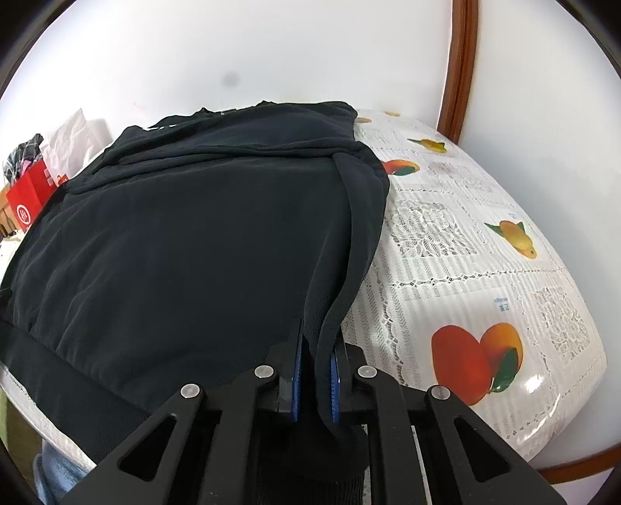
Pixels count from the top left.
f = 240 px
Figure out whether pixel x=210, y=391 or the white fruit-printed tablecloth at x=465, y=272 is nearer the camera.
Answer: Pixel x=210, y=391 sits closer.
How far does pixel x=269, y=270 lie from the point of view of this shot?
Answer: Around 14.5 cm.
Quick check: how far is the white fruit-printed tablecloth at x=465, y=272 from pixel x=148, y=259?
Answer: It's about 24.4 cm.
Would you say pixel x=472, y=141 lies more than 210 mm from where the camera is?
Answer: yes
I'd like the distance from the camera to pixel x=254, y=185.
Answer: Its depth is about 20.1 cm.
